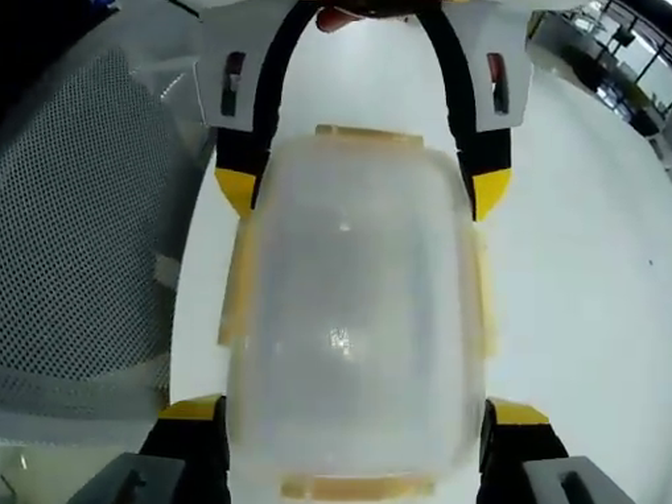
| camera-to-surface at x=502, y=118 distance (centimeters) | 8.5 |
| nearer to lens (the surface at x=589, y=306 / the surface at x=111, y=297) | surface at x=111, y=297 |
| range to the surface at x=526, y=256 (centimeters) | 20.4 |
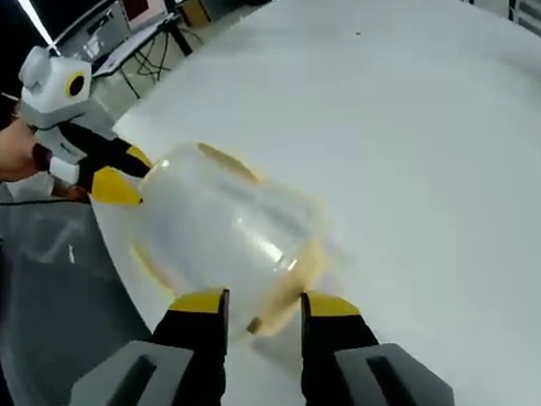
| camera-to-surface at x=395, y=30 distance (centimeters) | 33.8 |
| nearer to lens (the table at x=448, y=120 / the surface at x=451, y=250) | surface at x=451, y=250 |
| range to the surface at x=415, y=314 (centimeters) | 14.5 |
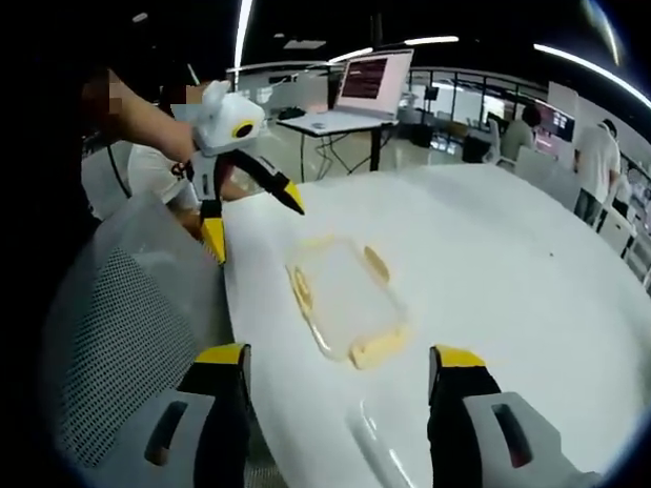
| camera-to-surface at x=206, y=184 distance (centimeters) | 22.3 |
| nearer to lens (the surface at x=430, y=185 / the surface at x=453, y=381) | surface at x=453, y=381 |
| range to the open laptop at x=366, y=87 (centimeters) | 59.6 |
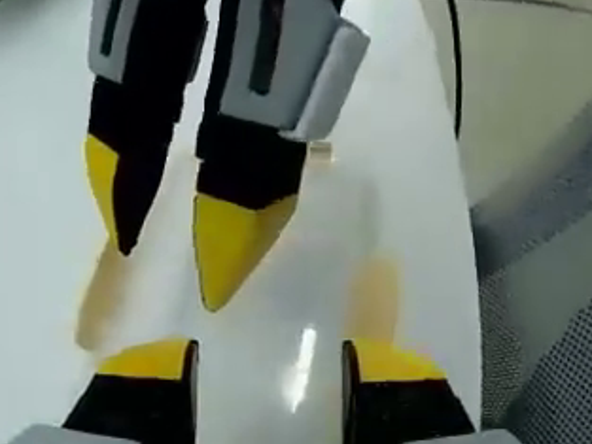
| camera-to-surface at x=34, y=290 distance (centimeters) | 24.7 |
| nearer to lens (the surface at x=86, y=14 / the surface at x=214, y=327) | surface at x=214, y=327 |
| range to the surface at x=530, y=375 (centimeters) | 19.7 |
